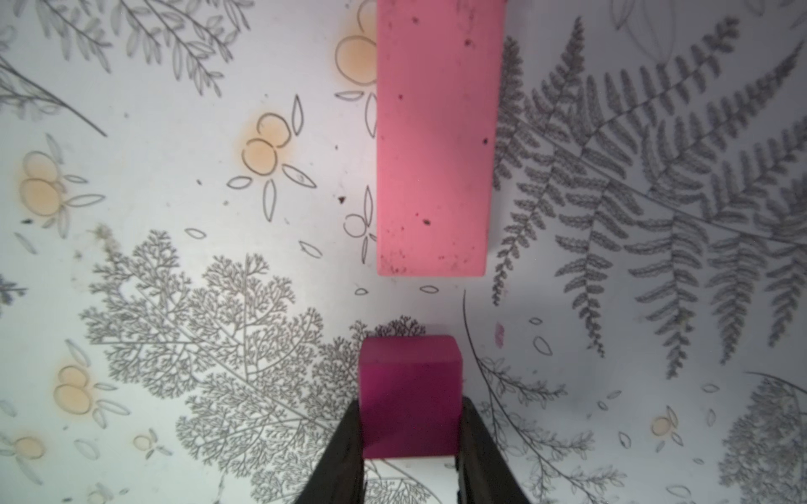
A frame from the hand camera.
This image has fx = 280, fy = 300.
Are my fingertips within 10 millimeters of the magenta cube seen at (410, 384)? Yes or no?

no

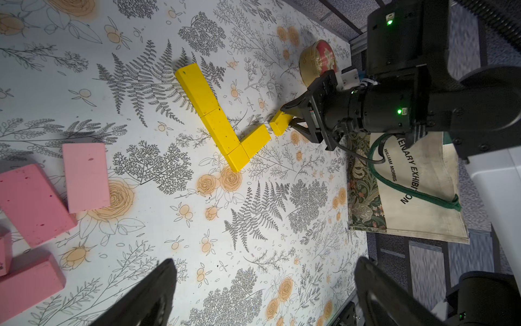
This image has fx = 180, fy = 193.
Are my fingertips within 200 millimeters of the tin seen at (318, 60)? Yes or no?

no

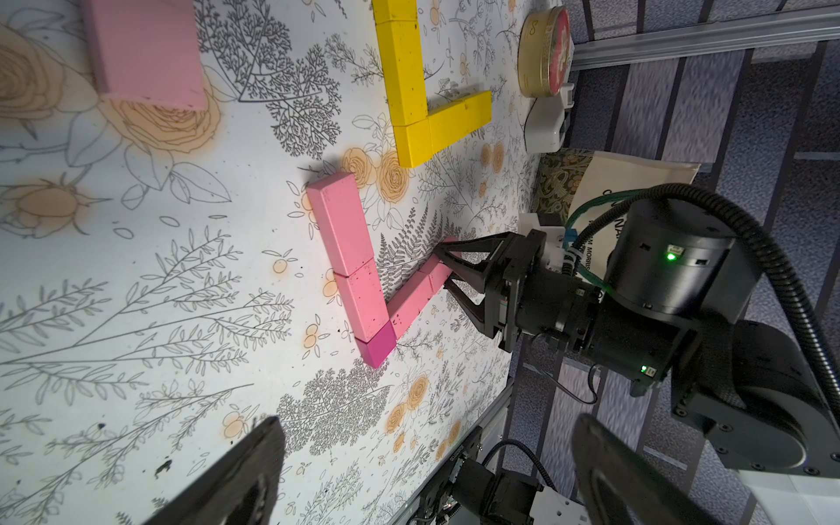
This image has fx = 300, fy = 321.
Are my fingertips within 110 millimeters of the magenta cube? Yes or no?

no

